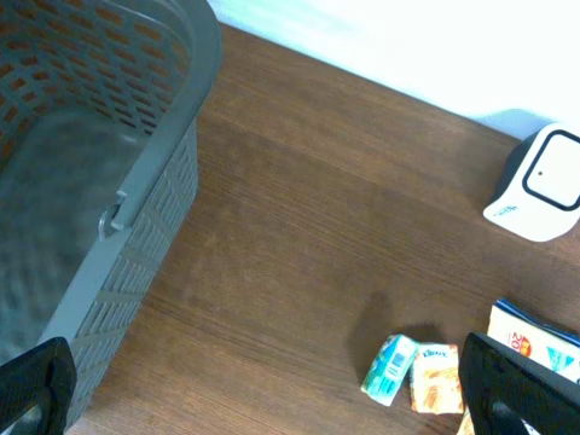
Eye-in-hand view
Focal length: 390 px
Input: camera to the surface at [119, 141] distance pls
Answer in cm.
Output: 50.6 centimetres
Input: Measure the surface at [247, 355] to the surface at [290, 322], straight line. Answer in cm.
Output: 6.7 centimetres
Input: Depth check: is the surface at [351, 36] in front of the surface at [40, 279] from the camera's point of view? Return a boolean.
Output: false
